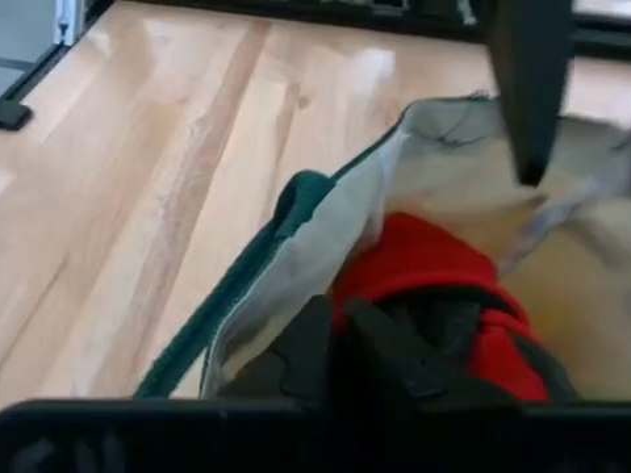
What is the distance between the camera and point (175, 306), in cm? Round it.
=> about 24 cm
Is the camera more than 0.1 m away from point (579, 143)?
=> yes
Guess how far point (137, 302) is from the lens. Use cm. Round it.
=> about 24 cm
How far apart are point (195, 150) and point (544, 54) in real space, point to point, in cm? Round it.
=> about 29 cm
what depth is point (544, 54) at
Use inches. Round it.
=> about 3 in
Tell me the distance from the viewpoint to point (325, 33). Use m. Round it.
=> about 0.47 m
